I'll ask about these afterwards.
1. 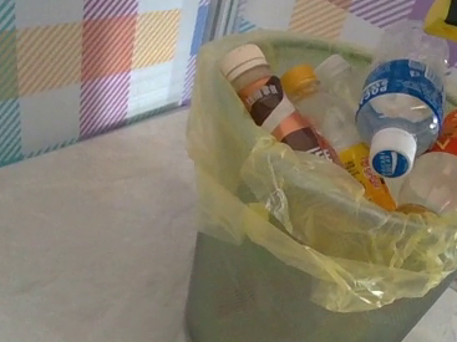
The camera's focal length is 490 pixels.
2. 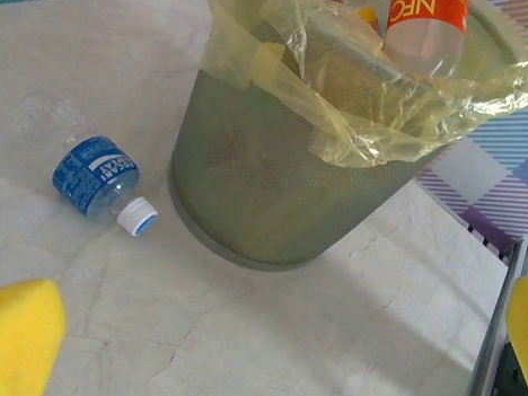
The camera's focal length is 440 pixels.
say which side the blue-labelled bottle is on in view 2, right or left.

Left.

